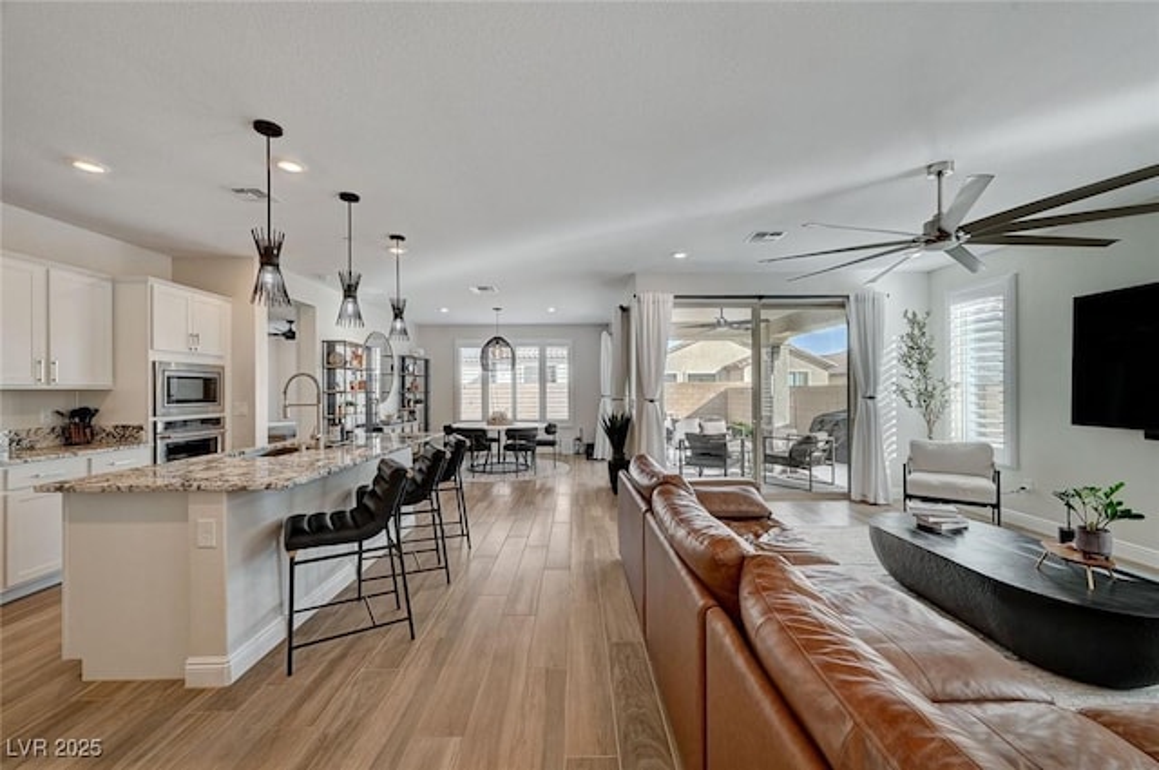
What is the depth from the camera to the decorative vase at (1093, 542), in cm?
233.7
